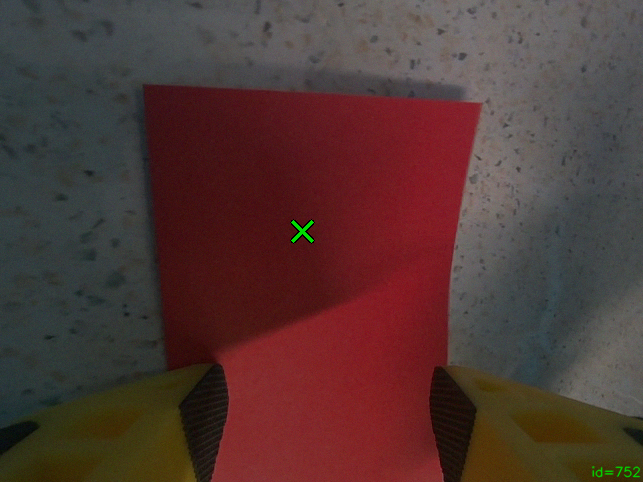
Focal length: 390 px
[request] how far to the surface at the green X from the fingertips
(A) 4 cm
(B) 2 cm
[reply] (A) 4 cm
